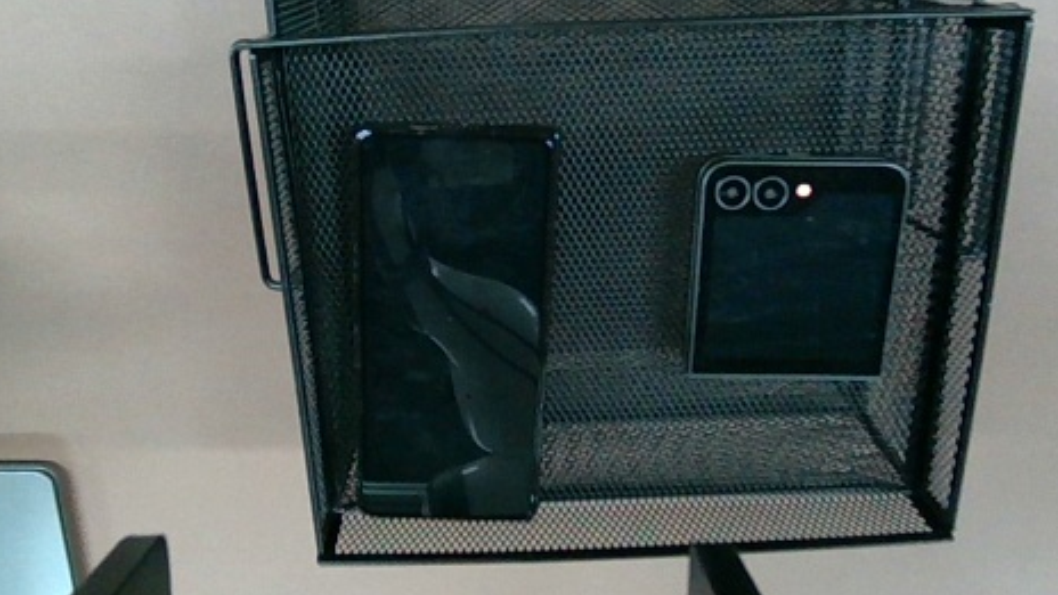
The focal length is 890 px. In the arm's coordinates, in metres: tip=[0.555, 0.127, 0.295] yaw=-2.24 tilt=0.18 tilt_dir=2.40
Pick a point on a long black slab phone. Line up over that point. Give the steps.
Long black slab phone: at (452, 322)
Going straight down, the gripper lands at: (466, 278)
Error right in the picture ≈ -0.006 m
Error up in the picture ≈ -0.017 m
Picture right, in the arm's axes = (cos(yaw), sin(yaw)) = (cos(-2.24), sin(-2.24)) = (-0.620, -0.784)
Picture up, in the arm's axes = (-sin(yaw), cos(yaw)) = (0.784, -0.620)
Move = error right × picture right + error up × picture up = -0.006 × (-0.620, -0.784) + (-0.017) × (0.784, -0.620) = (-0.010, 0.015) m
New position = tip + move = (0.555, 0.127) + (-0.010, 0.015) = (0.545, 0.142) m
Distance to move = √((-0.010)² + 0.015²) = 0.018 m
Lined up to begin with (within 0.02 m)? 0.018 < 0.02, so yes
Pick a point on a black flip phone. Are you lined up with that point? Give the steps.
Black flip phone: at (796, 270)
Going straight down, the gripper lands at: (466, 278)
Error right in the picture ≈ 0.116 m
Error up in the picture ≈ 0.003 m
Picture right, in the arm's axes = (cos(yaw), sin(yaw)) = (cos(-2.24), sin(-2.24)) = (-0.620, -0.784)
Picture up, in the arm's axes = (-sin(yaw), cos(yaw)) = (0.784, -0.620)
Move = error right × picture right + error up × picture up = 0.116 × (-0.620, -0.784) + 0.003 × (0.784, -0.620) = (-0.070, -0.093) m
New position = tip + move = (0.555, 0.127) + (-0.070, -0.093) = (0.485, 0.034) m
Distance to move = √((-0.070)² + (-0.093)²) = 0.116 m
Lined up (within 0.02 m)? 0.116 ≥ 0.02, so no
